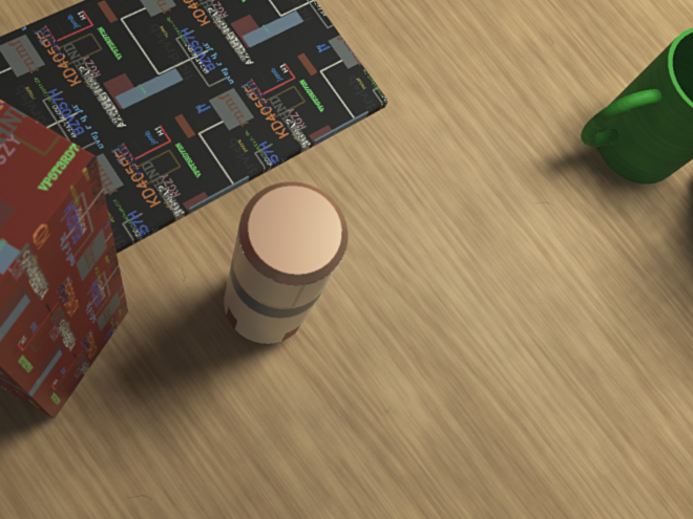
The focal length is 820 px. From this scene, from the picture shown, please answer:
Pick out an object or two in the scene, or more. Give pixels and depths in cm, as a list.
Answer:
- mug (667, 110): 52.6 cm
- box (7, 242): 27.8 cm
- book (182, 84): 54.2 cm
- can (282, 260): 38.4 cm

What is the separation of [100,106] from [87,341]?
0.552 feet

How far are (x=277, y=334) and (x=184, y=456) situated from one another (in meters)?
0.090

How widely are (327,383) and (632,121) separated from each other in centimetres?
27.2

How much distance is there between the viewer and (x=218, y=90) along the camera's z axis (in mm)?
546

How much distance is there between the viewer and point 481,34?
614mm

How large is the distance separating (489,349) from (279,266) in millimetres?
204

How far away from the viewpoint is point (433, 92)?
58.9cm

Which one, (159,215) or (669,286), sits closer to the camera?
(159,215)

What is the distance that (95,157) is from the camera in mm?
294

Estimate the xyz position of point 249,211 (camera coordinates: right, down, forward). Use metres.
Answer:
(-0.046, -0.023, 0.389)

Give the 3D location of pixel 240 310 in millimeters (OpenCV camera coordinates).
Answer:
(-59, 29, 458)

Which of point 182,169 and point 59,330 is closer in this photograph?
point 59,330

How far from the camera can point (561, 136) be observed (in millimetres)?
599

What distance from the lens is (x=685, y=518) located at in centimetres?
52.4

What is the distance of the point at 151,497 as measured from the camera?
464 mm

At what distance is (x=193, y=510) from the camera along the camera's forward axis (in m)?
0.466

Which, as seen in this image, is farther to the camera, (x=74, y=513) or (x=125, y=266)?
(x=125, y=266)
